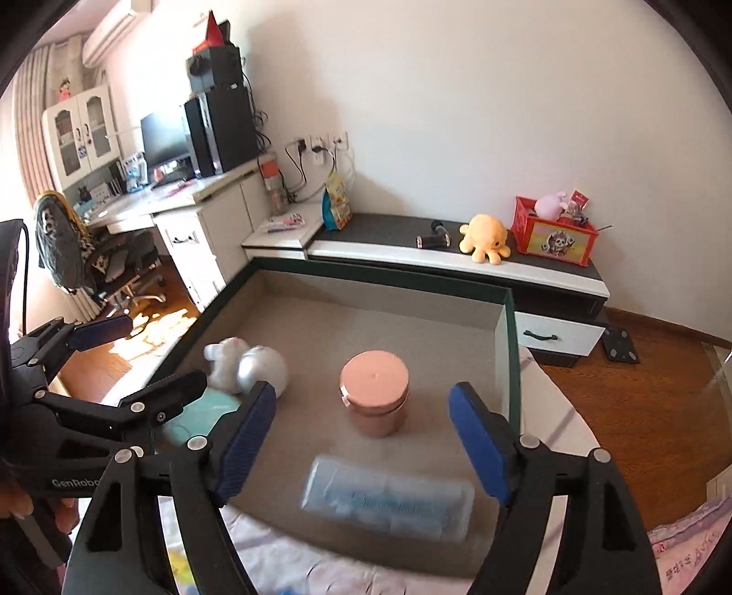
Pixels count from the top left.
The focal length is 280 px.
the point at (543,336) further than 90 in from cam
nope

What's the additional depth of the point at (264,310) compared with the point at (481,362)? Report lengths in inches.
2.8 in

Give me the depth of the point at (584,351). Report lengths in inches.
36.5 in

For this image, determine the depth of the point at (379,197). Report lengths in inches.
47.2 in

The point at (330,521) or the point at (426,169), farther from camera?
the point at (426,169)

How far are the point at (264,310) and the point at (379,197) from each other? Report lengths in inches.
41.1 in

